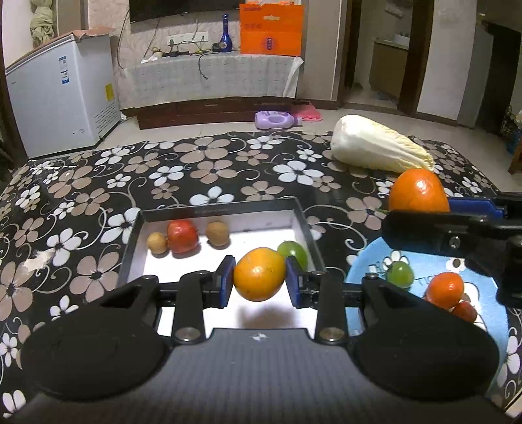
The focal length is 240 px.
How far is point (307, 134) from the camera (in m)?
0.496
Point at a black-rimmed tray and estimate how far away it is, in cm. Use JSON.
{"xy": [303, 218], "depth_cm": 23.7}
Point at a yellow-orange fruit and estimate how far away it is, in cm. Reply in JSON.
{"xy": [259, 273], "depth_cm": 13.0}
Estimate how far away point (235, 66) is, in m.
1.406
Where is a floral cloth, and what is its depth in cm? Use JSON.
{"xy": [195, 169], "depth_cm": 37.9}
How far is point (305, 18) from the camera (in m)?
1.505
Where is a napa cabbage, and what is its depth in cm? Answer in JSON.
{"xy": [378, 148], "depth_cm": 34.9}
